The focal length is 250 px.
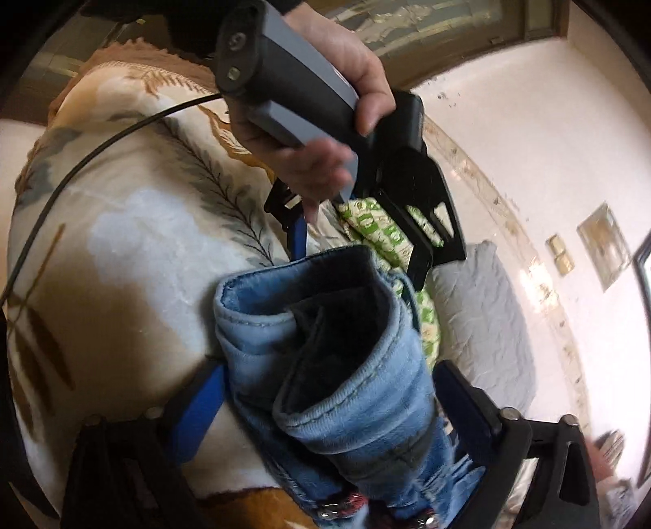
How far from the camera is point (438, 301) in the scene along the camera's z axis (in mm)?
609

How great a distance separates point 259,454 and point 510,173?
125.2cm

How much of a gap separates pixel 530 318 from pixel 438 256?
0.973m

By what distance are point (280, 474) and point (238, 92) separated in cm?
17.7

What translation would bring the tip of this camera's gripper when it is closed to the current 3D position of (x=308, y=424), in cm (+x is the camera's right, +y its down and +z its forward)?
(-0.9, 1.3, -4.9)

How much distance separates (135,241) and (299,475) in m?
0.151

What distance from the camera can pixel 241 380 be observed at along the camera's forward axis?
0.107 metres

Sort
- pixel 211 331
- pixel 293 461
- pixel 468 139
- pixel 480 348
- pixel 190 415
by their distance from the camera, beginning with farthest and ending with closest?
1. pixel 468 139
2. pixel 480 348
3. pixel 211 331
4. pixel 293 461
5. pixel 190 415

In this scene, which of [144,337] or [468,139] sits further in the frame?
[468,139]

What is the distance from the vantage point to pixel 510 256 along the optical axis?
0.833m

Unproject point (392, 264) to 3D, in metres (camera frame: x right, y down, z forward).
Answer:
(0.138, -0.048, 0.537)

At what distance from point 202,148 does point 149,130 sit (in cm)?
6.3

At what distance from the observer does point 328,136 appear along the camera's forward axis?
0.343ft

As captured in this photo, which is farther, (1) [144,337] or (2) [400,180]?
(2) [400,180]

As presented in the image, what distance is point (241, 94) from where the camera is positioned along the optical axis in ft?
0.238

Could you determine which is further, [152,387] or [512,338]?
[512,338]

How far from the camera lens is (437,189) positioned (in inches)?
5.49

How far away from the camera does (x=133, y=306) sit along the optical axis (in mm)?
90

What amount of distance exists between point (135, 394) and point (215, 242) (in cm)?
11.7

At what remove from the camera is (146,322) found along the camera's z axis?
0.093 metres

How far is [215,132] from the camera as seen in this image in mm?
236

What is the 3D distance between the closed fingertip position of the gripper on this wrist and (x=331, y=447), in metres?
0.052

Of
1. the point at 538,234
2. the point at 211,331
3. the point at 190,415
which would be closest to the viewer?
the point at 190,415

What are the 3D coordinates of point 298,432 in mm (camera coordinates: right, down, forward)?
(-12, 54, 81)

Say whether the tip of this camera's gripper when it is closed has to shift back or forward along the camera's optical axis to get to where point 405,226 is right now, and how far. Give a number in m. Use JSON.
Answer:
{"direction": "forward", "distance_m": 0.048}

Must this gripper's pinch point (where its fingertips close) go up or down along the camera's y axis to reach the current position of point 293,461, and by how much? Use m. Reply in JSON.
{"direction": "down", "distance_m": 0.051}

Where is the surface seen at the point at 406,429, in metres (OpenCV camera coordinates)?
(0.033, 0.062, 0.092)
